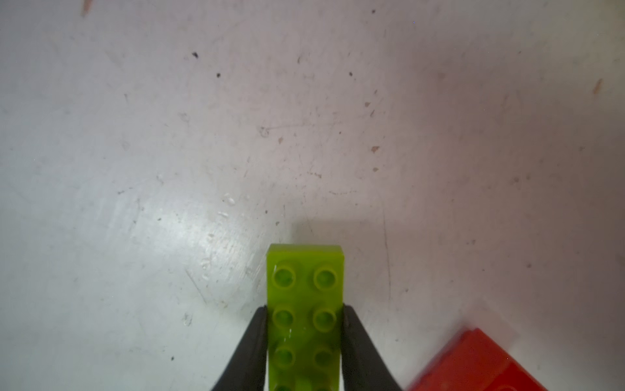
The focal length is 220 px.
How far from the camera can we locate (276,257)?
0.09 meters

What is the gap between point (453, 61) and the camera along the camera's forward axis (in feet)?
0.35

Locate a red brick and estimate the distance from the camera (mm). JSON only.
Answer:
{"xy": [480, 366], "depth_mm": 104}

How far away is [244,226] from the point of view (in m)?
0.11

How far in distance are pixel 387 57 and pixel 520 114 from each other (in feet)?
0.24

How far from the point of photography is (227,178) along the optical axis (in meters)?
0.11

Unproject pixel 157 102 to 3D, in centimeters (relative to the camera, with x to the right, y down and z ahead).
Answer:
(-6.8, -4.1, 10.4)

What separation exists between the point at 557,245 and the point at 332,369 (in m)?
0.13

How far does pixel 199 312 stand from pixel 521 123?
0.618ft

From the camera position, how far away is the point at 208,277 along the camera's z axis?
115 mm

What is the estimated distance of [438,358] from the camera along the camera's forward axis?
4.84 inches

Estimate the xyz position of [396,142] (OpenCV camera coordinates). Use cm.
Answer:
(4.8, -2.4, 10.9)

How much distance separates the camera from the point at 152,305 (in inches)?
4.55

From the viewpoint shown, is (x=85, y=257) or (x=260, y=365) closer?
(x=260, y=365)

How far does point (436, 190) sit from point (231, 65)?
0.382ft

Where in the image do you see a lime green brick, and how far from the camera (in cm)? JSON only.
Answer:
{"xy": [306, 270], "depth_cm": 8.7}

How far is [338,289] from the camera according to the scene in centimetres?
8.7

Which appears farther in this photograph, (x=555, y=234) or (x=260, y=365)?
(x=555, y=234)
